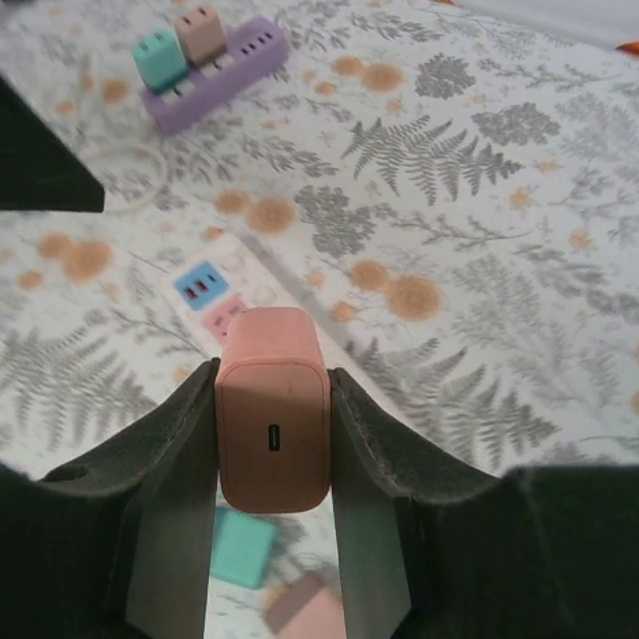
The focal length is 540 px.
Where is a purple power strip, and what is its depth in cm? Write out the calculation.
Position in the image: (258, 48)
Edge pixels: (154, 116), (281, 32)
Size in pixels = sqrt((281 - 154)^2 + (116 - 32)^2) = 152 px
Real size ≈ 16.0 cm
Depth = focal length * real size / size in pixels = 540 * 16.0 / 152 = 56.8 cm
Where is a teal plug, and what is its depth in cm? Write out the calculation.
Position in the image: (159, 55)
Edge pixels: (139, 71), (181, 50)
Size in pixels = sqrt((181 - 139)^2 + (71 - 50)^2) = 47 px
Real size ≈ 4.4 cm
Depth = focal length * real size / size in pixels = 540 * 4.4 / 47 = 50.6 cm
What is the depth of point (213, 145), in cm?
53.2
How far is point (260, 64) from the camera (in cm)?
55.5
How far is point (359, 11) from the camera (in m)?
0.593
